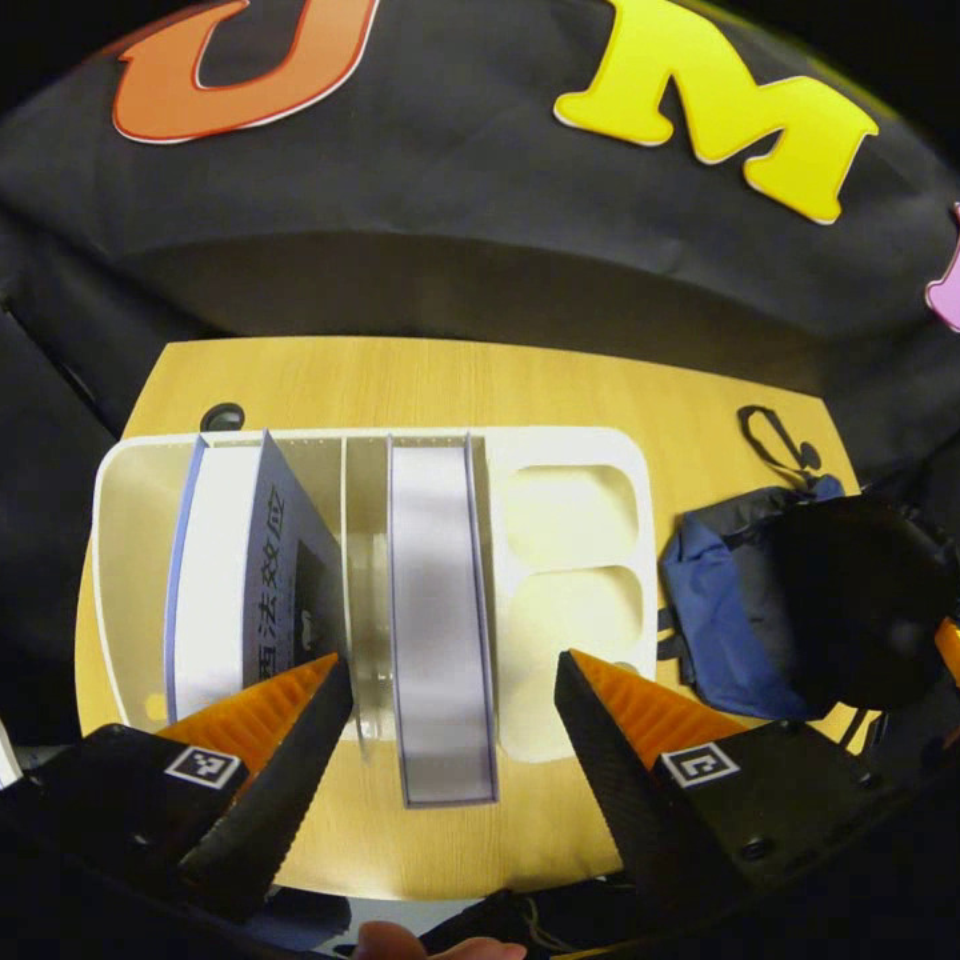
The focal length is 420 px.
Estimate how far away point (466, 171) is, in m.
0.27
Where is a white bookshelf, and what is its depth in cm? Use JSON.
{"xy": [126, 534], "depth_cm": 21.3}
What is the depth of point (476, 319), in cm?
47.6
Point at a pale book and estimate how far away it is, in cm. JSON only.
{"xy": [439, 600], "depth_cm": 14.8}
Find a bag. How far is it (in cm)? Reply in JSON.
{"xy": [719, 614], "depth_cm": 37.0}
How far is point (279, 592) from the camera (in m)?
0.16
